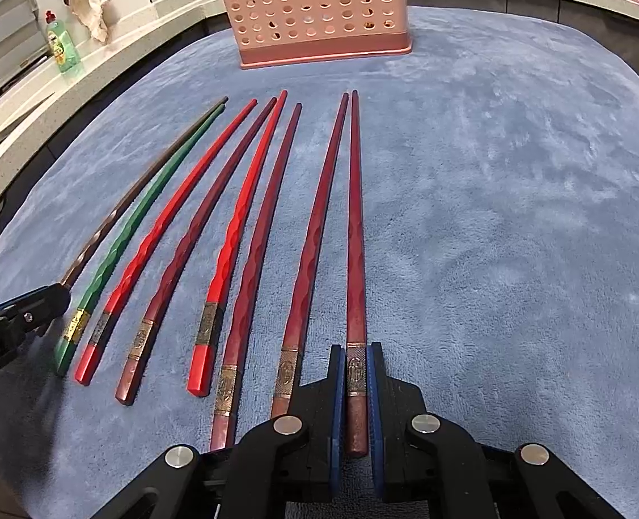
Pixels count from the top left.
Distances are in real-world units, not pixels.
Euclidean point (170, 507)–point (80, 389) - 130 millimeters
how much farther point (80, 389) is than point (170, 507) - 89 millimeters
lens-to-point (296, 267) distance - 154 millimeters
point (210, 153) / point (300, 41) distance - 173 millimeters
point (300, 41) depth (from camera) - 302 millimeters
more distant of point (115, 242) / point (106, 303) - Point (115, 242)
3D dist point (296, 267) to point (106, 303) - 103 millimeters
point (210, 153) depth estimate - 224 millimeters
